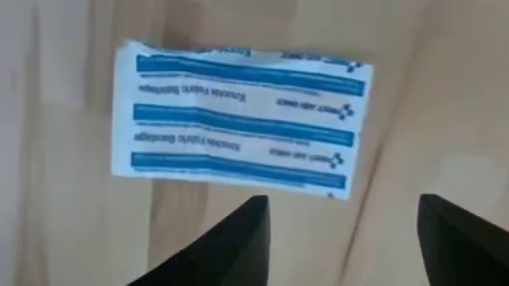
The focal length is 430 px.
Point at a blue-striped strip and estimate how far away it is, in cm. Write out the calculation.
Pixel: (152, 114)
Edges: (133, 110), (354, 136)
Size in pixels = sqrt((354 - 133)^2 + (136 - 110)^2) = 223 px
Real size ≈ 8.1 cm
Distance from the camera = focal length * real size / size in pixels = 430 * 8.1 / 223 = 15.6 cm
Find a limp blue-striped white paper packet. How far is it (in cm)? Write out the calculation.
Pixel: (243, 116)
Edges: (113, 104), (360, 130)
Size in pixels = sqrt((360 - 113)^2 + (130 - 104)^2) = 248 px
Real size ≈ 9.1 cm
Distance from the camera = focal length * real size / size in pixels = 430 * 9.1 / 248 = 15.8 cm
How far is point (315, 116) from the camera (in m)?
0.156
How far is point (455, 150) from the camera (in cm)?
16.0
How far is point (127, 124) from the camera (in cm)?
15.9
